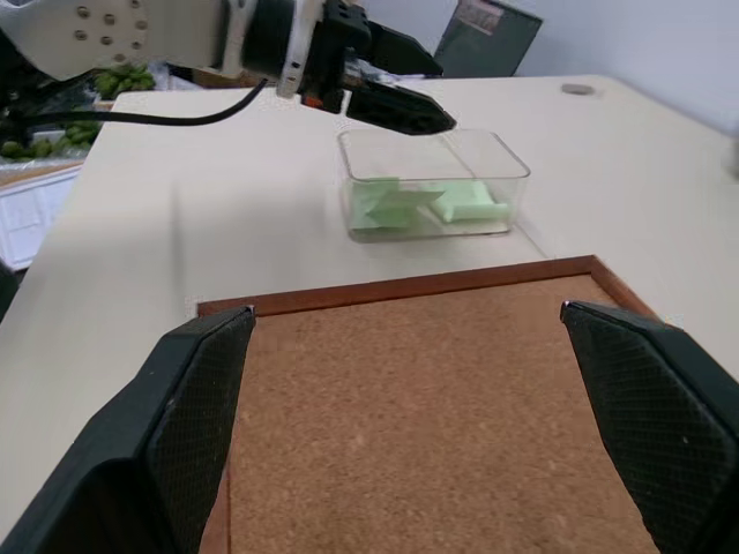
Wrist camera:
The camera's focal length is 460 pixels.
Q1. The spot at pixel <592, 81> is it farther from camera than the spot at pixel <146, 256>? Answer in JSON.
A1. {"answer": true}

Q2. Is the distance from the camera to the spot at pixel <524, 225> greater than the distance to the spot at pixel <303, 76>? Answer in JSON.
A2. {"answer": true}

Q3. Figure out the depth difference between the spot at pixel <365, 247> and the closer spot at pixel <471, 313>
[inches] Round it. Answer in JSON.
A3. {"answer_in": 3}

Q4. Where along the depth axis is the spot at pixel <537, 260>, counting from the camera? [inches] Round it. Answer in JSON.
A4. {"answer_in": 14}

